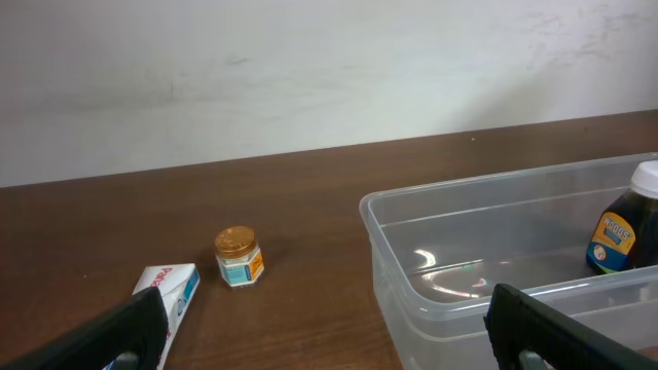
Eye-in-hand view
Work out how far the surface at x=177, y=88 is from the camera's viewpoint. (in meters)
0.546 meters
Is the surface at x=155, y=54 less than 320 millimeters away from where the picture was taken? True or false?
false
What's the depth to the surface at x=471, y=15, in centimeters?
57.3 centimeters
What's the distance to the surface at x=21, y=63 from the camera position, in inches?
19.4 inches
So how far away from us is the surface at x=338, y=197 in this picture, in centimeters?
47.5 centimeters
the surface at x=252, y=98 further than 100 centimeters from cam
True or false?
false
